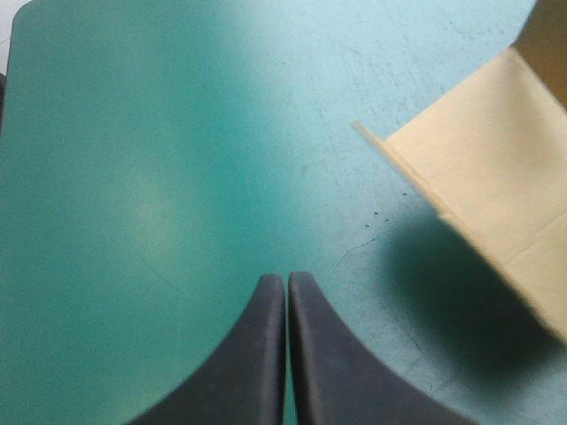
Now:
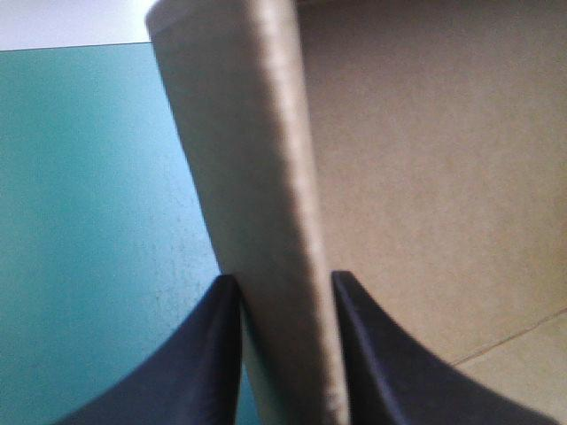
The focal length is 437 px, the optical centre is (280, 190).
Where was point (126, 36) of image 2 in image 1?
out of view
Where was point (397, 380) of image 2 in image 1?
on the gripper
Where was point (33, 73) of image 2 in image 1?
out of view
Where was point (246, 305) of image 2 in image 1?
moved
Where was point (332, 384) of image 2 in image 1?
moved
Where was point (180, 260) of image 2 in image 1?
[423, 77]
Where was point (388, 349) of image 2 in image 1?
on the gripper
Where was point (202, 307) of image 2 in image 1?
on the gripper
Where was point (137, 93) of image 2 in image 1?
out of view
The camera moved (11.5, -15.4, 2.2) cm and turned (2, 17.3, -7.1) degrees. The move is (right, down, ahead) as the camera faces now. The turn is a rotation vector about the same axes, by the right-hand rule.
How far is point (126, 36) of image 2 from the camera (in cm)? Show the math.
In image 1: out of view, so can't triangulate
Depth by eye ≈ 54.5 cm
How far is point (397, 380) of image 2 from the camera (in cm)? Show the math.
In image 1: it moves with the camera, so can't triangulate
Depth by eye ≈ 6.8 cm
